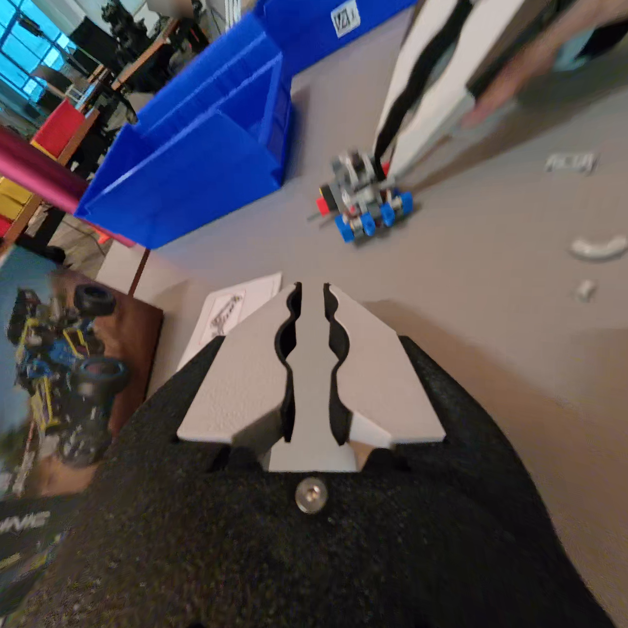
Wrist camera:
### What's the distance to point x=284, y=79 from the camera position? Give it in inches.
around 13.5 inches

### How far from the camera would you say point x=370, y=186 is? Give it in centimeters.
around 19.3 centimeters

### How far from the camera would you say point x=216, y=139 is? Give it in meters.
around 0.261 meters

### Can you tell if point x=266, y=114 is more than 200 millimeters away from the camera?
yes

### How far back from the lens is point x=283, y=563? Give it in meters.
around 0.042 meters

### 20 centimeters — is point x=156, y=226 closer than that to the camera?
no

